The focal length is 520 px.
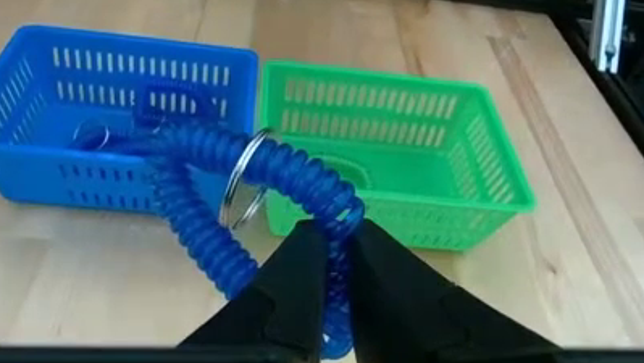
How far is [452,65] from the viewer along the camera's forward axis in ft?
1.572

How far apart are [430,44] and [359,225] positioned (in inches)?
17.01

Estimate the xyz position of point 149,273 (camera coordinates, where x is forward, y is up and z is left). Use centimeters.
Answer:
(27.8, -4.9, 9.3)

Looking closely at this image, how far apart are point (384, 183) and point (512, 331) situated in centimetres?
29.0

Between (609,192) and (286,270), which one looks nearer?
(286,270)

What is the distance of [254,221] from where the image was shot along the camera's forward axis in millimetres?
315

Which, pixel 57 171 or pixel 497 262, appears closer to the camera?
pixel 57 171

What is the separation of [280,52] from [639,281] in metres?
0.310

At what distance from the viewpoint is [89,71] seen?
33.6 cm

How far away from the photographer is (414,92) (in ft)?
1.160

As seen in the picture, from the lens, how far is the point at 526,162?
40.4cm

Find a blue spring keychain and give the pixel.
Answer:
(236, 191)

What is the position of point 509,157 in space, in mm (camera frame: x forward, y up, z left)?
(312, 14, -109)

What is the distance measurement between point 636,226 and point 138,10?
433 millimetres

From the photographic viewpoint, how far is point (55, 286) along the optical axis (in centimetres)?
26.2

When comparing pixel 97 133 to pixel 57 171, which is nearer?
pixel 57 171

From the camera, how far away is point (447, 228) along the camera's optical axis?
0.977 feet

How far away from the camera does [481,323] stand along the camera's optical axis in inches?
2.64
